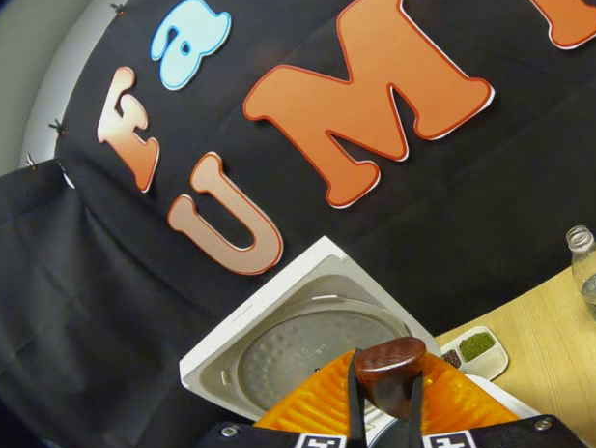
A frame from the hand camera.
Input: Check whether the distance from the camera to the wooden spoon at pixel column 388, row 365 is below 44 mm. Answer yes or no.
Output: no
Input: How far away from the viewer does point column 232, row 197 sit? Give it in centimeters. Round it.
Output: 66 cm
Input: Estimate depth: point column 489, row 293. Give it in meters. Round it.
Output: 0.53 m
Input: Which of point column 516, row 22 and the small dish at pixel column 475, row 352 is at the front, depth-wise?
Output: point column 516, row 22
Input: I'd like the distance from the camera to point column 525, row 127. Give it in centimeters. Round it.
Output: 37 cm
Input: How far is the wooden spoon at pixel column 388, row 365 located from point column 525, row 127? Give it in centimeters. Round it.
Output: 48 cm
